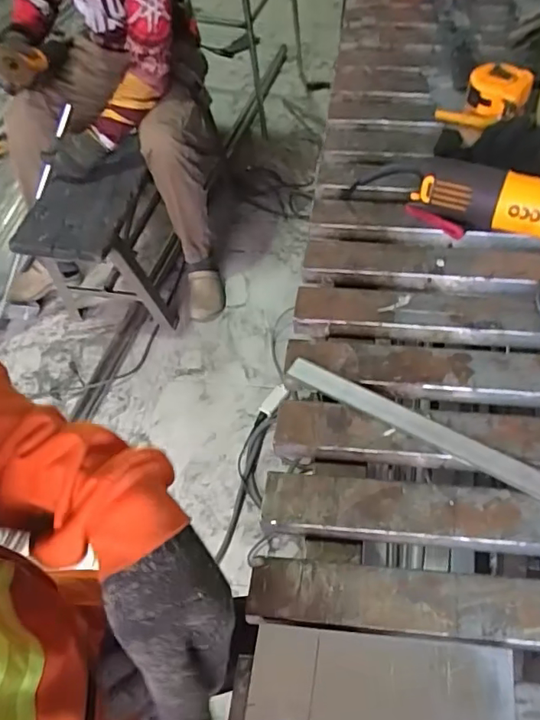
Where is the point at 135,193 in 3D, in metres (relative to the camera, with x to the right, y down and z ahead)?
(-0.365, -0.445, 1.601)

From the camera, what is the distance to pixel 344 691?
0.330 metres

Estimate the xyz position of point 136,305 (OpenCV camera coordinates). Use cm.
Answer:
(-43.7, -16.2, 185.5)

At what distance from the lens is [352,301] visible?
57.2 centimetres

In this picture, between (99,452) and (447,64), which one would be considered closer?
(99,452)

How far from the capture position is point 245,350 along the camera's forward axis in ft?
5.654

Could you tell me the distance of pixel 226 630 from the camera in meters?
0.308

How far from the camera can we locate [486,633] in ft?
1.113

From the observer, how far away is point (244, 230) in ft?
7.011

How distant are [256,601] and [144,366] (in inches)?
55.39

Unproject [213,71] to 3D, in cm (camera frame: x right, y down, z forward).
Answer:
(-23.5, -128.4, 268.7)

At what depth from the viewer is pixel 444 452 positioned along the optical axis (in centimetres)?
43.8

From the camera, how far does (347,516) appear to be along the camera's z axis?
0.410 meters

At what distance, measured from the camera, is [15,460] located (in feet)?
0.979

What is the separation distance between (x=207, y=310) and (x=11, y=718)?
1612 millimetres

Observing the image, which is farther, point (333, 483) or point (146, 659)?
point (333, 483)

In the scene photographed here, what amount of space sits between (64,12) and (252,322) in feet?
3.186

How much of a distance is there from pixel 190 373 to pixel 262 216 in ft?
2.654

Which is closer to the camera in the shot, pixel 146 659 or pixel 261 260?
pixel 146 659

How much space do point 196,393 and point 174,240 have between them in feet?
1.890

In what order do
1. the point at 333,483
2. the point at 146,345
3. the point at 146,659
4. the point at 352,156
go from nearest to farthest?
the point at 146,659 → the point at 333,483 → the point at 352,156 → the point at 146,345

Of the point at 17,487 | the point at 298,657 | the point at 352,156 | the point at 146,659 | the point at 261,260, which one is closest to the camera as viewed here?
the point at 146,659

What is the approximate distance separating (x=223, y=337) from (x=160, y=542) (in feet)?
4.974
